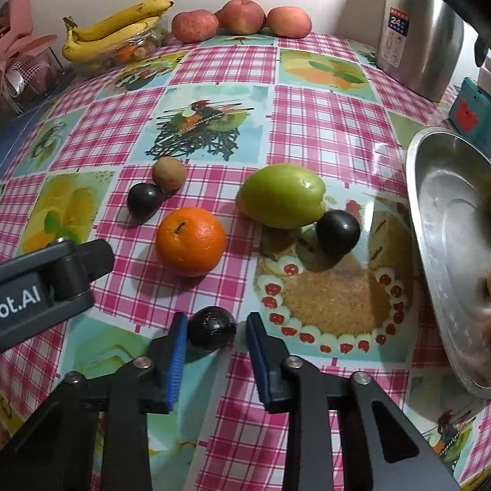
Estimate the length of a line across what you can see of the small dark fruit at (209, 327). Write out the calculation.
Real size ≈ 2.2 cm
Endpoints: (201, 309), (220, 348)
Apparent size = sqrt((220 - 201)^2 + (348 - 309)^2) = 43 px
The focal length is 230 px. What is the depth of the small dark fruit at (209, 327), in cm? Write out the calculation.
Distance from the camera = focal length * real size / apparent size = 230 * 2.2 / 43 = 11.8 cm
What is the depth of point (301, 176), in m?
0.110
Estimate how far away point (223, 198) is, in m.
0.154
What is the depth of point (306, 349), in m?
0.117
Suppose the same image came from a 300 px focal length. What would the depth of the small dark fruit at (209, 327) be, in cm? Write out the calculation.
Distance from the camera = focal length * real size / apparent size = 300 * 2.2 / 43 = 15.3 cm
